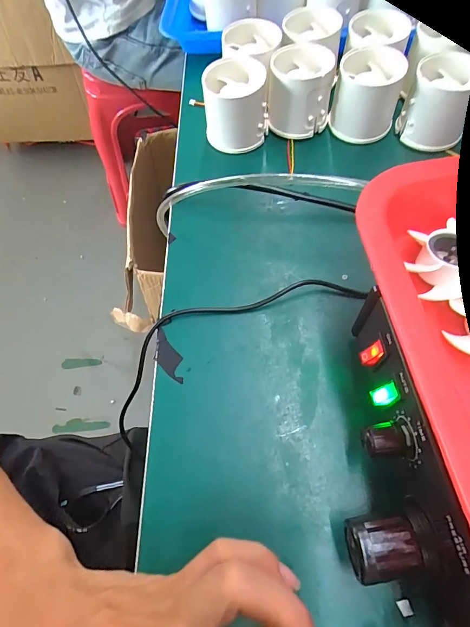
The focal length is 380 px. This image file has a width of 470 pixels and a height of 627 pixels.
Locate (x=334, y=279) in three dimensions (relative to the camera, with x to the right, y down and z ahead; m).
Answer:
(0.072, -0.025, 0.276)

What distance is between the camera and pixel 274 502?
21.4 centimetres

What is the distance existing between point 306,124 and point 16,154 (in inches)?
60.22

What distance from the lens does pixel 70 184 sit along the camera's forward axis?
1417 millimetres

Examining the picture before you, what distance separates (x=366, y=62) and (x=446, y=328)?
258 millimetres

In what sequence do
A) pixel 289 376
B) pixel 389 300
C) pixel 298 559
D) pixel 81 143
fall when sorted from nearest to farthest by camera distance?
pixel 389 300 → pixel 298 559 → pixel 289 376 → pixel 81 143

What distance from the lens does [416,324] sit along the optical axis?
178mm

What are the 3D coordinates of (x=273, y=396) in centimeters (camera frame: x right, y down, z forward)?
(2.4, 5.2, 23.9)

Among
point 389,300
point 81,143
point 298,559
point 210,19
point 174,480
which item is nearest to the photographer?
point 389,300

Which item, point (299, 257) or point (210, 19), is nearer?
point (299, 257)

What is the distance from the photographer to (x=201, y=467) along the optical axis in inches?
8.80

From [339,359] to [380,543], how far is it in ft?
0.354

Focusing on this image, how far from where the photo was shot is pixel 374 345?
8.21 inches

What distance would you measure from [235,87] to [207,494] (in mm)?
316

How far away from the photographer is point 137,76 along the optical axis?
32.16 inches

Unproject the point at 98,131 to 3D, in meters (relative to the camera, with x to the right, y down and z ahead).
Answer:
(-0.374, -0.497, 1.039)

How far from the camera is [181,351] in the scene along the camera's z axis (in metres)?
0.257

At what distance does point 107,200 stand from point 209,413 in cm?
129.1

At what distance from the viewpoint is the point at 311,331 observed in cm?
25.9

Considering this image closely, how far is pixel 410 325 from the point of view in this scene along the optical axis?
17.6 centimetres

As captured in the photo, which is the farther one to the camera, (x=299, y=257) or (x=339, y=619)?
(x=299, y=257)

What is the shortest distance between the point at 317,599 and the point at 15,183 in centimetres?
165.5

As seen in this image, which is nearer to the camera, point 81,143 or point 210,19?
point 210,19
